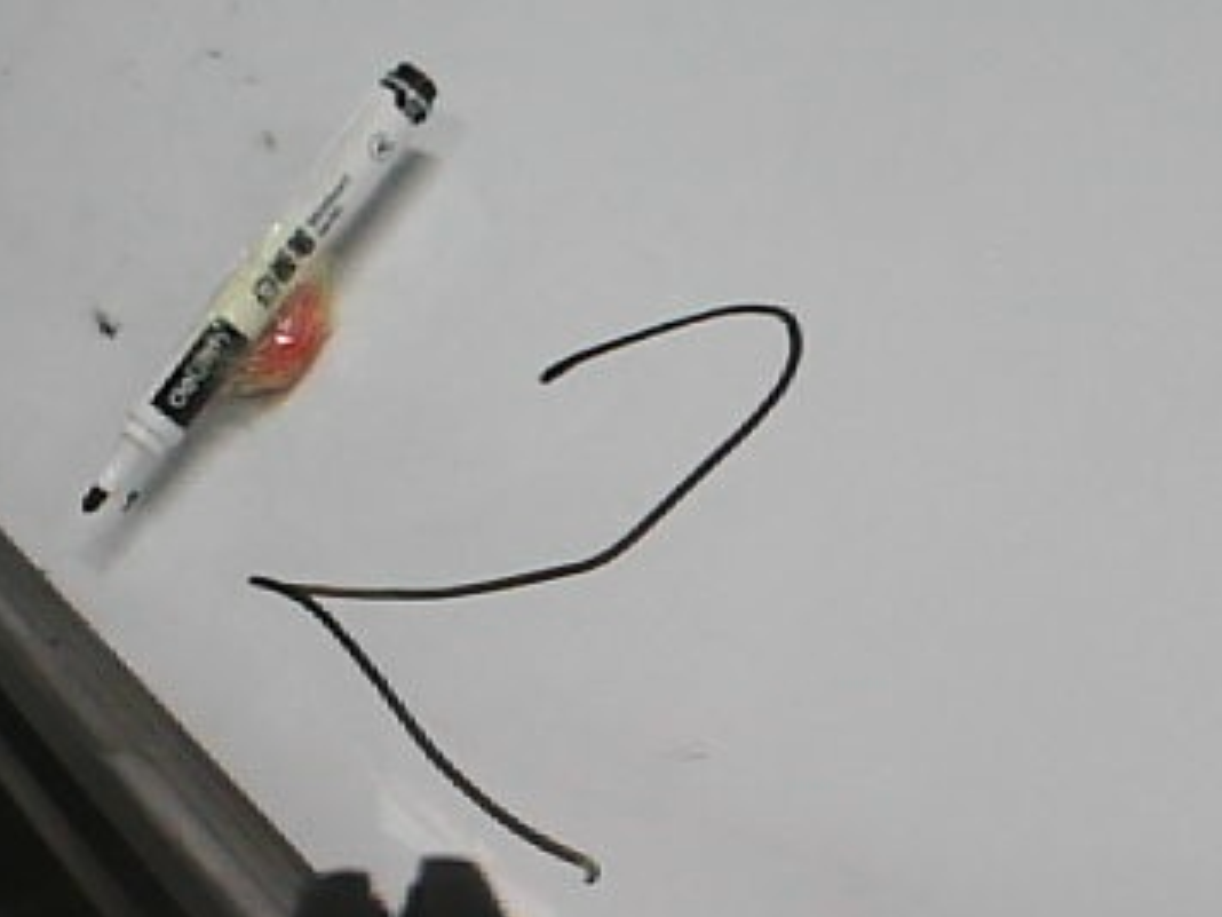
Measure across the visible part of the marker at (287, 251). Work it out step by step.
True span: about 13.4 cm
Endpoints: (88, 509), (423, 78)
Span in pixels = sqrt((423 - 88)^2 + (509 - 78)^2) = 546 px
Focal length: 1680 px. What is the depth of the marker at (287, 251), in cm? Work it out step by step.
Distance = focal length * true span / span in pixels = 1680 * 13.4 / 546 = 41.2 cm
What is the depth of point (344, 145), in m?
0.41
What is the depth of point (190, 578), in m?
0.41
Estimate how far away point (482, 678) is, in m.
0.36
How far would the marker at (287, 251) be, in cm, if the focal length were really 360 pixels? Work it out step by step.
Distance = focal length * true span / span in pixels = 360 * 13.4 / 546 = 8.8 cm
